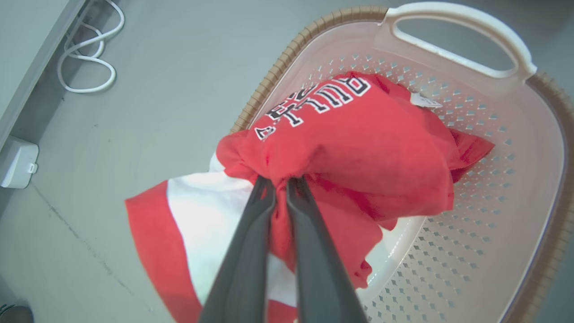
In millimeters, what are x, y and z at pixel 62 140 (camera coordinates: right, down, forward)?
(-449, -29, 419)

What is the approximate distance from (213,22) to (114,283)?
0.49 metres

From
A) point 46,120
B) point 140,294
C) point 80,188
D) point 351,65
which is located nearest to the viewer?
point 351,65

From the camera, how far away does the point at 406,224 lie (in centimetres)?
27.3

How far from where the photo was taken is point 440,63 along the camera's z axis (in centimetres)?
18.6

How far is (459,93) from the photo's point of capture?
0.20 m

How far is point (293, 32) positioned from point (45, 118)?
0.54m

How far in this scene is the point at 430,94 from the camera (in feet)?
0.72

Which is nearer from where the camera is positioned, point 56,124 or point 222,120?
point 222,120

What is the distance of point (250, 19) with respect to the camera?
38.5cm

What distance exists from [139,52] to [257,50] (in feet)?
0.79

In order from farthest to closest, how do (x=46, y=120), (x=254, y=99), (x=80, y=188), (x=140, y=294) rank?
(x=46, y=120)
(x=80, y=188)
(x=140, y=294)
(x=254, y=99)

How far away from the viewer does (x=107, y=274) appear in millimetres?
361

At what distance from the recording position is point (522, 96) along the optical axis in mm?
162

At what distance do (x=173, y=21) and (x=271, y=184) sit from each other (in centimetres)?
47.2

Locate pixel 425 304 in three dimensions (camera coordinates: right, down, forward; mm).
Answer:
(130, 142, 200)

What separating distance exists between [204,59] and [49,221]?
43.3cm

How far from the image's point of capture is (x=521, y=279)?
13.8 centimetres

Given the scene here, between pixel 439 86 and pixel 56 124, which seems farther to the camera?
pixel 56 124

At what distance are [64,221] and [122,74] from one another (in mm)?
300

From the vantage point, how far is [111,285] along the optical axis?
0.36 metres

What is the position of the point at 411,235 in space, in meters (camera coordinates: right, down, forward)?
(0.155, 0.102, 0.271)

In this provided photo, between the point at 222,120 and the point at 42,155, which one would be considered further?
the point at 42,155
